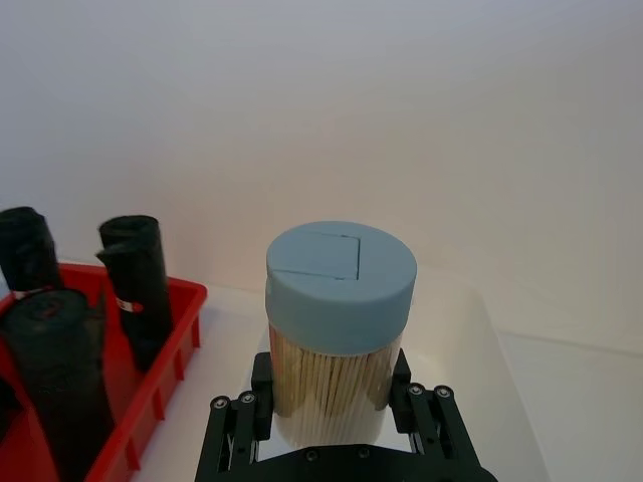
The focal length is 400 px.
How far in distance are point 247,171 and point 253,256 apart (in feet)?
0.380

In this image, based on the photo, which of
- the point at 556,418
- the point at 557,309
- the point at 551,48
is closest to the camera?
the point at 551,48

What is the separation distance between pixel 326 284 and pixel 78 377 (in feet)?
0.714

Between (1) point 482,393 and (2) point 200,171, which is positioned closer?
(1) point 482,393

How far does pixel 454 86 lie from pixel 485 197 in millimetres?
125

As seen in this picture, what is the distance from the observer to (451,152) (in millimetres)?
415

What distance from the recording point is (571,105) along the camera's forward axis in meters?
0.379

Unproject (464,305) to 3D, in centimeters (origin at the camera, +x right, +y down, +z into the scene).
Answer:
(14.7, 6.5, 40.1)

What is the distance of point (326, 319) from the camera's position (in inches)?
4.21

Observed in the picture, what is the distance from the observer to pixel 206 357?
429 millimetres

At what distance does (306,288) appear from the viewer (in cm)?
10.7

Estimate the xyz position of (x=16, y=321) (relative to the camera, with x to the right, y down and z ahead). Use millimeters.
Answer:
(-176, 47, 227)

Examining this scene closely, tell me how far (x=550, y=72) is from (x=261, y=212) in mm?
332

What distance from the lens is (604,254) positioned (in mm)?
447

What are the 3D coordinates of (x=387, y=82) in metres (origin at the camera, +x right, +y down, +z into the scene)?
(0.067, -0.158, 0.392)

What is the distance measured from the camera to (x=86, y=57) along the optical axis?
0.415m

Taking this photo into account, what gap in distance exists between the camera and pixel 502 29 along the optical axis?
1.172 feet

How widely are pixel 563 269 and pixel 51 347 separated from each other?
1.645 ft

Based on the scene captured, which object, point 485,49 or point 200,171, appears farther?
point 200,171

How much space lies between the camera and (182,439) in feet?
1.138

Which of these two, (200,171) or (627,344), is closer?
(200,171)

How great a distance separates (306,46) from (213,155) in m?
0.157

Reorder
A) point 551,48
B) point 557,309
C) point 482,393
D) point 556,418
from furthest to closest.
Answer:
point 557,309, point 556,418, point 551,48, point 482,393
